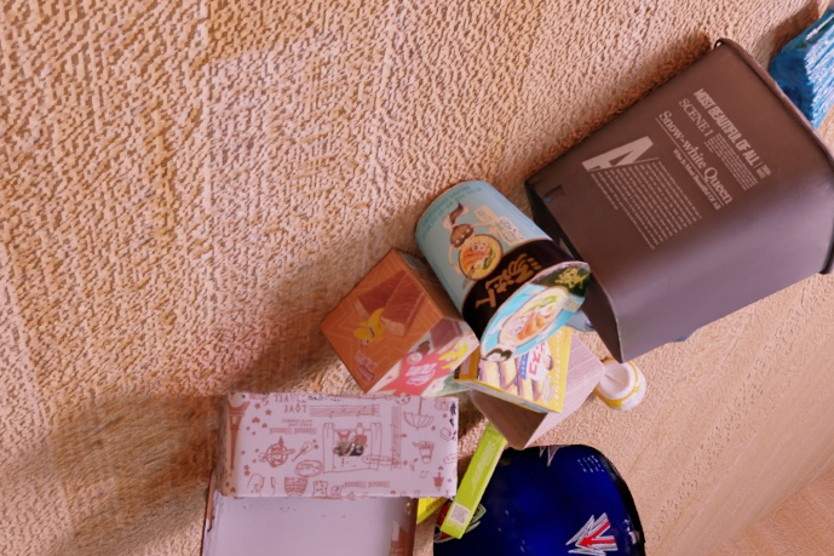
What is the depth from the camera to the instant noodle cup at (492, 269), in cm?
88.9
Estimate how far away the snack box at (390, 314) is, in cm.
92.8
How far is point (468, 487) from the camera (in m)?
1.240
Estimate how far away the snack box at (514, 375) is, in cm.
106.9
